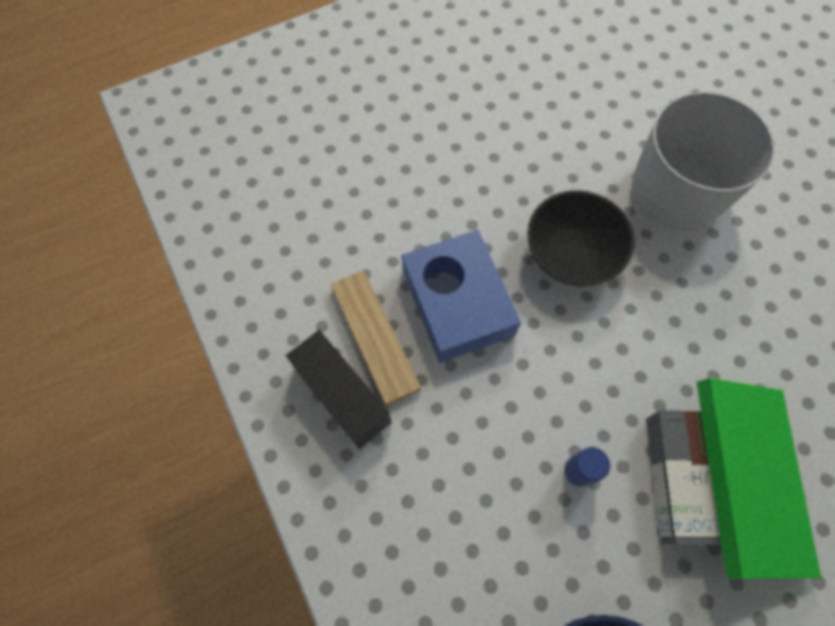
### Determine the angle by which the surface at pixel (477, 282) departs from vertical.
90°.

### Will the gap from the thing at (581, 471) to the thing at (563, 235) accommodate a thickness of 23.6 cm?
No.

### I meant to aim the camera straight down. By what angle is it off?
21°.

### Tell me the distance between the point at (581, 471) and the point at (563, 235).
19.0 cm.

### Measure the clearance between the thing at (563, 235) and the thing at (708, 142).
2.8 cm.

